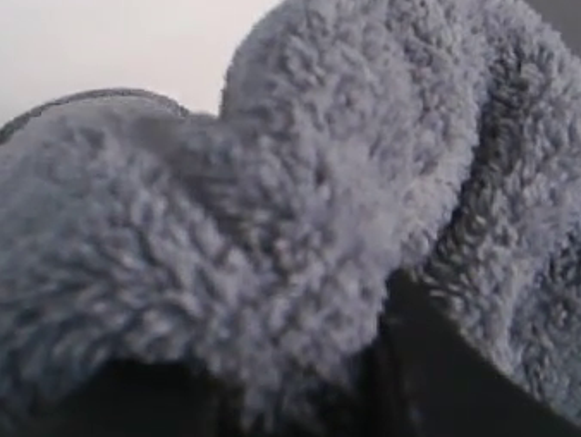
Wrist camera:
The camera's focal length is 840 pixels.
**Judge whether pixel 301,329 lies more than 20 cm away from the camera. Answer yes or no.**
no

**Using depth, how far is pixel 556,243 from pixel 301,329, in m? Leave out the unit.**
0.069

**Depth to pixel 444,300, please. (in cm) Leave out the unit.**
13.0

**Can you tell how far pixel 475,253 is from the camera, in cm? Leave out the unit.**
13.0

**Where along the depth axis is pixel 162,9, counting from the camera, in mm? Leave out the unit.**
426

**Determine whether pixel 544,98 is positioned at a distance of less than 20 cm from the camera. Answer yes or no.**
yes

